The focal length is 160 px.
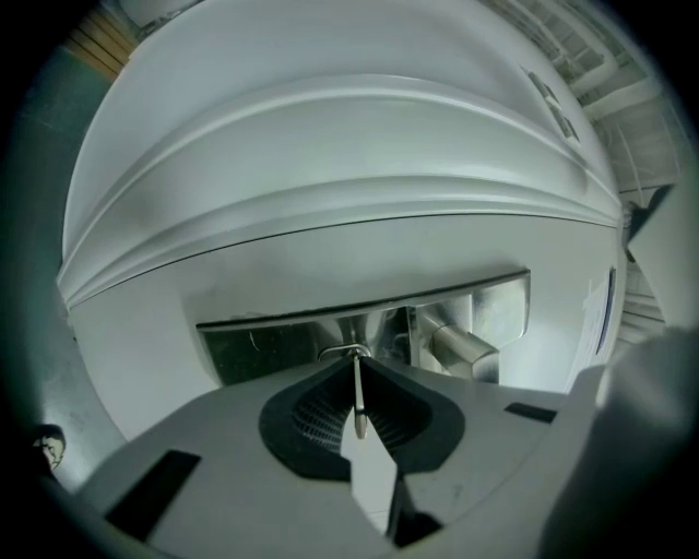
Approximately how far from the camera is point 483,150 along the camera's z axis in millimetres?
98

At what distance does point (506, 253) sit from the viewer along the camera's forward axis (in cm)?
12.3

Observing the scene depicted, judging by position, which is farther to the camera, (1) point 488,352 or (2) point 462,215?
(2) point 462,215

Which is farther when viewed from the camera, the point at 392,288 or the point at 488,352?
the point at 392,288

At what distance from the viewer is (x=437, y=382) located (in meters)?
0.064

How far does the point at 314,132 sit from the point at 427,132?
8.3cm

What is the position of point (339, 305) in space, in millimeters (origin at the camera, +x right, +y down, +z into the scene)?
(-10, 20, 114)

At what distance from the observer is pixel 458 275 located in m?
0.120

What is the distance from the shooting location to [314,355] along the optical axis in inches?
4.29

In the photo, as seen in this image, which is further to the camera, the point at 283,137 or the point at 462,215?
the point at 462,215

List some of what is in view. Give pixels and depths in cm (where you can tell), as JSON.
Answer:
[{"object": "lock plate", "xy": [263, 348], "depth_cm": 10.7}, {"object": "door handle", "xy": [464, 348], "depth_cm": 8.1}, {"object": "key", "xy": [357, 396]}]

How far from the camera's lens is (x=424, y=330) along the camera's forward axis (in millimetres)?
110

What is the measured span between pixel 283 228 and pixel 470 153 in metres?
0.161

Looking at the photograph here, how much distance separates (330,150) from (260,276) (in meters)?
0.102

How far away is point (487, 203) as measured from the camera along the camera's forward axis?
11.6 centimetres

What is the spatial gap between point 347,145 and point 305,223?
0.062 metres

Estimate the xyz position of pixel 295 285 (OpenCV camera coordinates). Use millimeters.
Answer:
(-40, 6, 112)

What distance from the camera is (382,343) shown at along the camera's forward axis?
111mm
